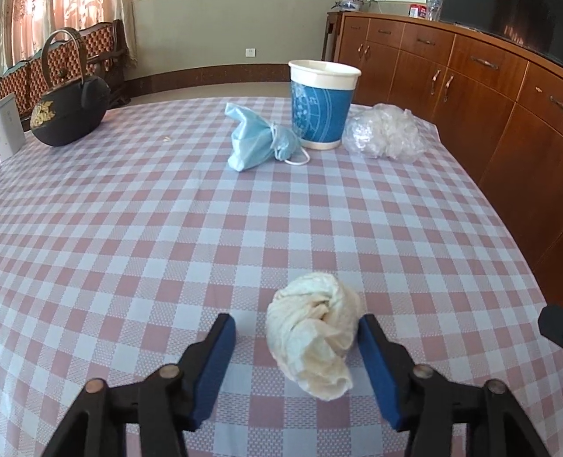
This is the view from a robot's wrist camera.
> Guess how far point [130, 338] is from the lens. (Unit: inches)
It's roughly 4.5 inches from the lens.
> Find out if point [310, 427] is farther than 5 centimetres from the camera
yes
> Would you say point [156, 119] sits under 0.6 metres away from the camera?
yes
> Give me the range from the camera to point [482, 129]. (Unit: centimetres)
It's about 74.4 centimetres away.
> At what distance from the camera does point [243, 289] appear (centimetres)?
The depth is 14.1 centimetres.
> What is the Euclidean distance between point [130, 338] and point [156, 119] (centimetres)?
About 33.0 centimetres.
